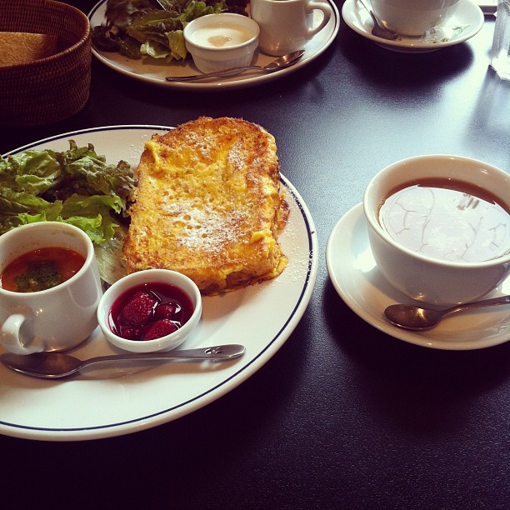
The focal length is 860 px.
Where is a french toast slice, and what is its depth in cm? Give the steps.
Pixel: (208, 205)
Edges: (202, 292), (218, 118)
Size in the image = √((218 − 202)² + (292 − 118)²) = 175 px
Actual size ≈ 12.5 cm
Depth = focal length × actual size ÷ size in the image = 860 × 12.5 ÷ 175 = 61.4 cm
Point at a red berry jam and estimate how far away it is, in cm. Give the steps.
Pixel: (150, 312)
Edges: (108, 321), (191, 302)
Size in the image = √((191 − 108)² + (321 − 302)²) = 85 px
Actual size ≈ 5.4 cm
Depth = focal length × actual size ÷ size in the image = 860 × 5.4 ÷ 85 = 54.6 cm
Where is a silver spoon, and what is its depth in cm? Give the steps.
Pixel: (231, 72)
Edges: (167, 80), (302, 55)
Size in the image = √((302 − 167)² + (80 − 55)²) = 137 px
Actual size ≈ 12.8 cm
Depth = focal length × actual size ÷ size in the image = 860 × 12.8 ÷ 137 = 80.4 cm
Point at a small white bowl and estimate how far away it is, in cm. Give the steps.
Pixel: (140, 281)
Edges: (99, 322), (201, 297)
Size in the image = √((201 − 99)² + (322 − 297)²) = 105 px
Actual size ≈ 6.7 cm
Depth = focal length × actual size ÷ size in the image = 860 × 6.7 ÷ 105 = 54.9 cm
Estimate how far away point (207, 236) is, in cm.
59.6
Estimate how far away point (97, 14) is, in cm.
86.7
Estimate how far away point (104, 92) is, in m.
0.81
